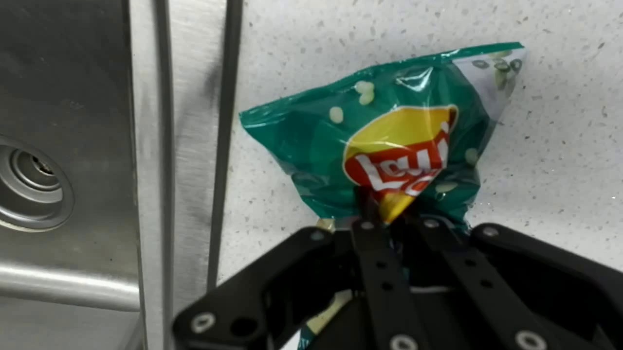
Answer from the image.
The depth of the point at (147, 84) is 0.174 m.
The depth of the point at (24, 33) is 0.282 m.
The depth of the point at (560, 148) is 0.193 m.
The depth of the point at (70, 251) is 0.399 m.
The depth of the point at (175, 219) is 0.212 m.
